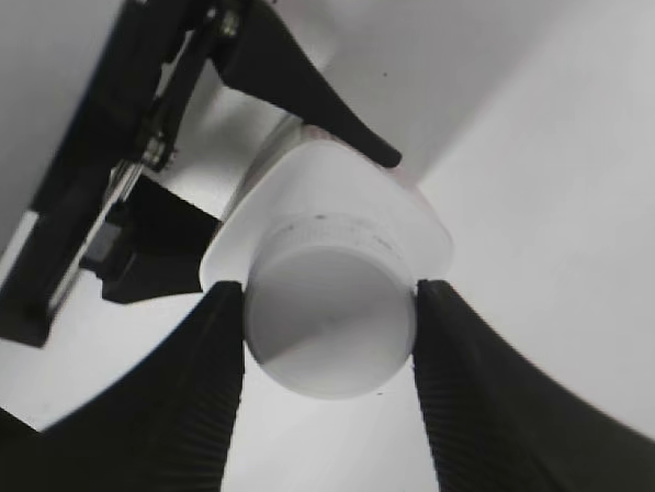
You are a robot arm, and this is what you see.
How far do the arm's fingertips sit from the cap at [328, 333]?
Close to 10 mm.
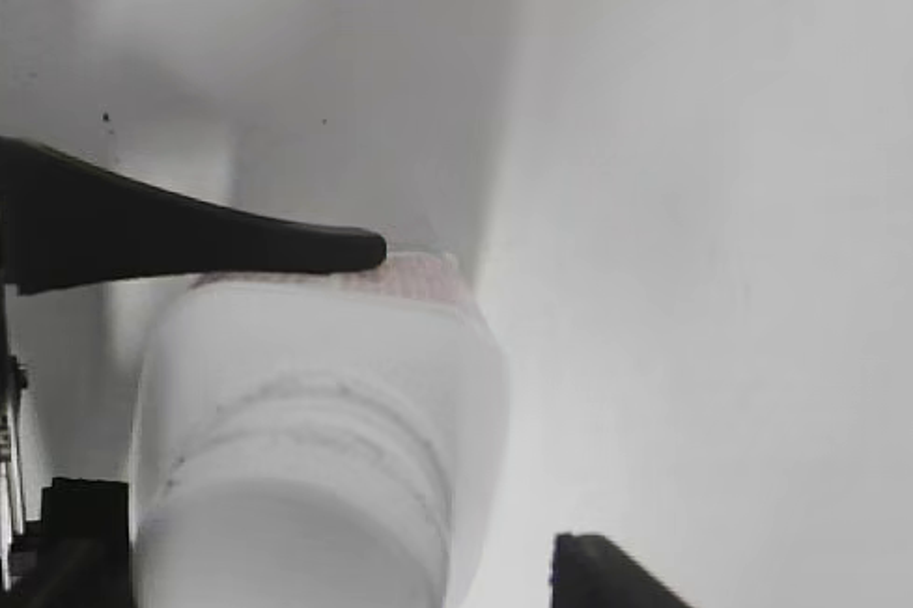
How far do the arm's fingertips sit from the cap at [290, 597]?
Close to 9 mm.
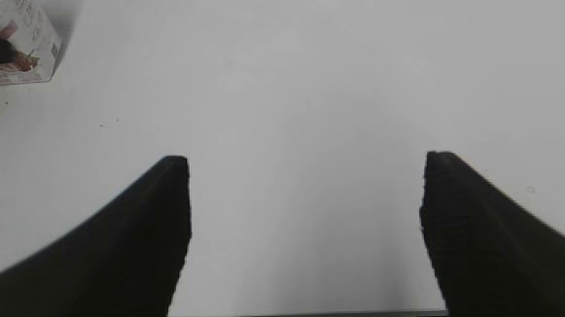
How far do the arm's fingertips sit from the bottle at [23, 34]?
Close to 366 mm.
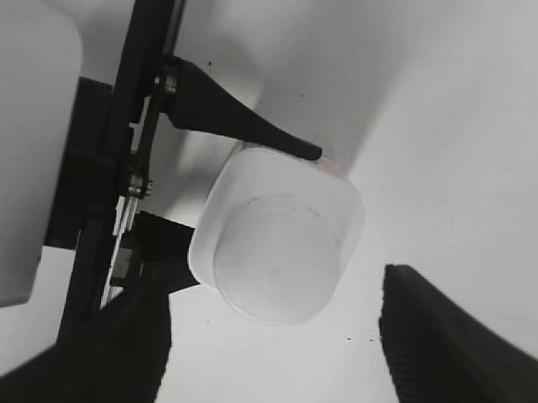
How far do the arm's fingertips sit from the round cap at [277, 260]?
Close to 16 mm.
